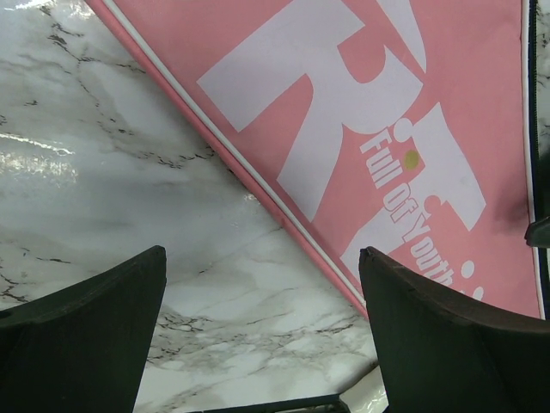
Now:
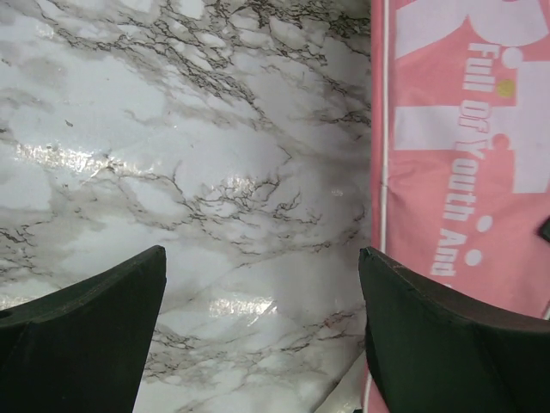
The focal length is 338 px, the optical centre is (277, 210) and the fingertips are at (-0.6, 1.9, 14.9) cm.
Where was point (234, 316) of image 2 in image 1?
[259, 294]
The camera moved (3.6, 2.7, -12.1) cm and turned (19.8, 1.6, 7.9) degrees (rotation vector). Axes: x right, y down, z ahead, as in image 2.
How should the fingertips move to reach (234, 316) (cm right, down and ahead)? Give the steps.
In image 1: (259, 294)
Lens distortion: small
Corrected for the turn = (259, 294) rotated by (-19.8, -1.6, -7.9) degrees = (268, 439)
Disparity in y = 439 − 316 = 123 px
Pixels from centre = 439 − 210 = 229 px
Depth = (focal length × move down − pixels from centre × move ahead) / disparity = (338 × 2.7 − 229 × (-12.1)) / 123 = (912.6 − (-2770.9)) / 123 = 3683.5 / 123 = 29.9 cm
Right of the camera = (x − centre x) × depth / focal length = (234 − 277) × 29.9 / 338 = -3.8 cm
Down from the camera = (y − centre y) × depth / focal length = (316 − 210) × 29.9 / 338 = 9.4 cm
Offset = (right, down, depth) − fingertips = (-3.8, 9.4, 29.9) − (-0.6, 1.9, 14.9) = (-3.2, 7.5, 15.0) cm
Between the fingers? no
